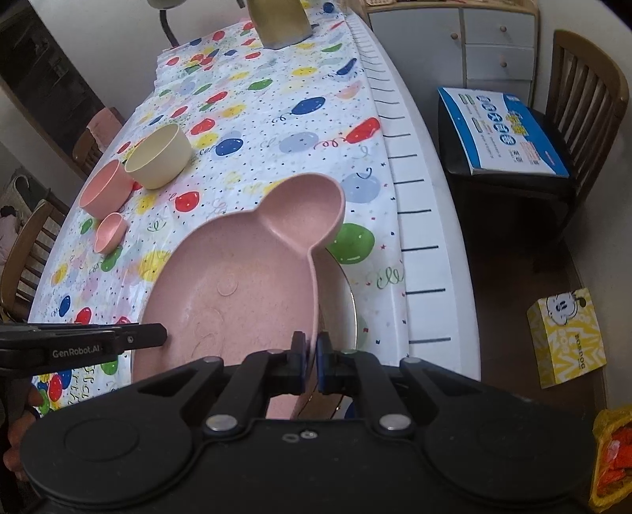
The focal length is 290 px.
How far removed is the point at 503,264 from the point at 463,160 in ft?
1.529

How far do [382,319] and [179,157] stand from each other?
359mm

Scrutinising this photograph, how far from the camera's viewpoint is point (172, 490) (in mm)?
35

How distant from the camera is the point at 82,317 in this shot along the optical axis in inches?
12.77

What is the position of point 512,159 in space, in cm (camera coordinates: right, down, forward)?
(49.6, -26.8, 56.0)

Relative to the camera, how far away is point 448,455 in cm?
4.3

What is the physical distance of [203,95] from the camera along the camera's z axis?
55.8 centimetres

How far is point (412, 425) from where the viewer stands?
54mm

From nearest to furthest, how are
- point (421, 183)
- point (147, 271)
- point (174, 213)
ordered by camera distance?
point (421, 183) → point (147, 271) → point (174, 213)

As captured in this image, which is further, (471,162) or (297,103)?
(471,162)

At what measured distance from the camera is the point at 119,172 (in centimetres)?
39.5

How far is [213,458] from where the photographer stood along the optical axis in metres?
0.045

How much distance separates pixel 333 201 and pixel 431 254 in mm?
95

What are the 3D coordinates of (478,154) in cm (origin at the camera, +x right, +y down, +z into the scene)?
(41.0, -27.8, 59.3)

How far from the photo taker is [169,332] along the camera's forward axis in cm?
20.0

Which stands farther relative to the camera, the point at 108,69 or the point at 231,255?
the point at 108,69

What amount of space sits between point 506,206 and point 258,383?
119.5 cm
